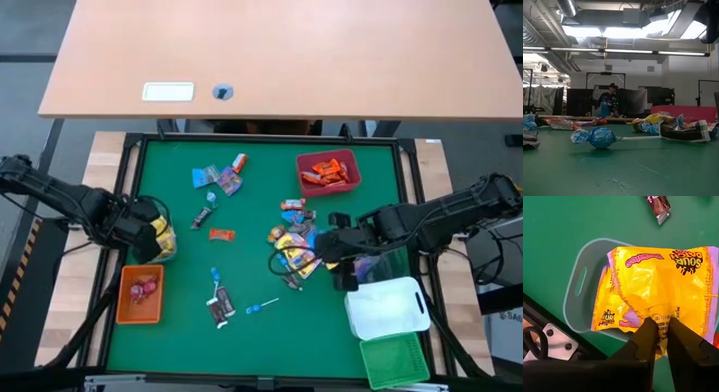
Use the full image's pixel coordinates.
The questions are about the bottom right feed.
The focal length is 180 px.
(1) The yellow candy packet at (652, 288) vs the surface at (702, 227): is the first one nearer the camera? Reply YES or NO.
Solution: YES.
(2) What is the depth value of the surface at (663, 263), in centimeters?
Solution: I'd say 10.2 centimeters.
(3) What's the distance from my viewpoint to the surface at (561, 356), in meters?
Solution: Approximately 0.240 meters.
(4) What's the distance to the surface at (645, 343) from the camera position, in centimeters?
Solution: Maybe 7.0 centimeters.
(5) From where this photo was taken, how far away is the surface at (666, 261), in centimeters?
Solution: The depth is 10.3 centimeters.
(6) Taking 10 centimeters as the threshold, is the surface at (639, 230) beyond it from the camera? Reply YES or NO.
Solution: YES.
